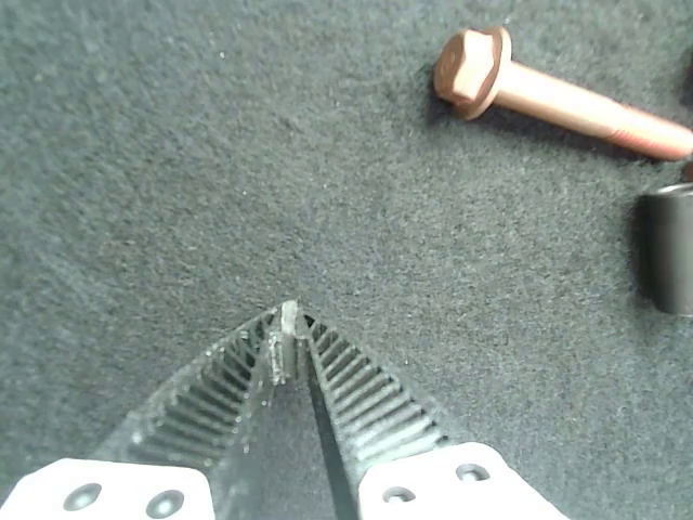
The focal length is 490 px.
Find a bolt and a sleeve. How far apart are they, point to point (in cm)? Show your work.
Bolt: pixel (563, 91), depth: about 14.1 cm
Sleeve: pixel (671, 249), depth: about 15.8 cm
Gap in the image plane: about 6.2 cm
Depth gap = 15.8 - 14.1 = 1.7 cm
Distance = sqrt(gap in the image plane^2 + depth gap^2) = sqrt(6.2^2 + 1.7^2) = 6.4 cm
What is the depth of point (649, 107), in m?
0.163
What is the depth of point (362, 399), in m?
0.095
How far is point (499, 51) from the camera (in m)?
0.130
